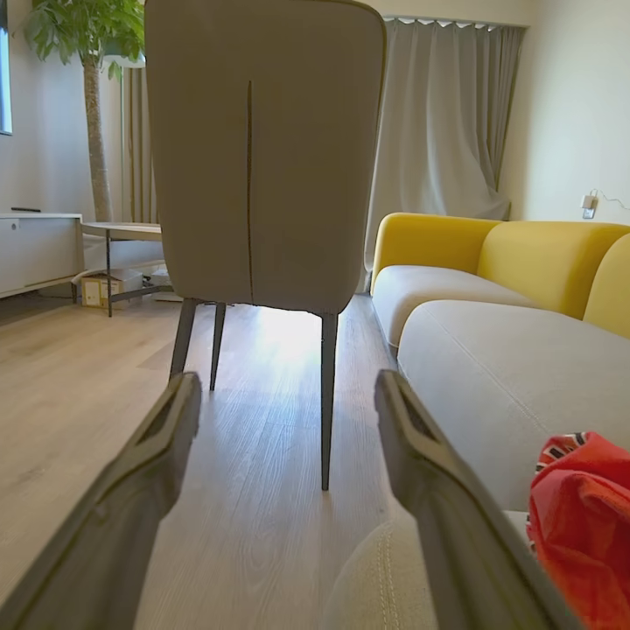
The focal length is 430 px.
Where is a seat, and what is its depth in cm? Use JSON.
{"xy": [268, 66], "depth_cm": 67.7}
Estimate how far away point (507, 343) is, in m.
0.929
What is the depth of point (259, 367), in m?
1.702
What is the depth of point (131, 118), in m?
3.000
